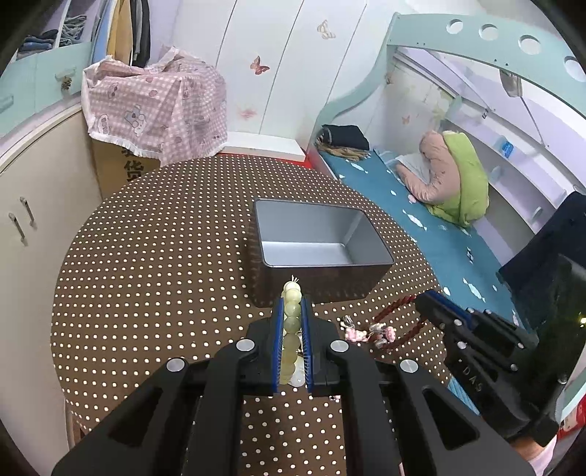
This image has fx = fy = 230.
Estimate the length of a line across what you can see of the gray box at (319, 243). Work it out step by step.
Physical span: about 11.6 cm
Edges: (318, 204), (322, 302)
Apparent span = sqrt((322 - 318)^2 + (302 - 204)^2) = 98 px
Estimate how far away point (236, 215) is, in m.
0.320
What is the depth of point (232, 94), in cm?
122.9
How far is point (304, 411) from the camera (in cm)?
16.3
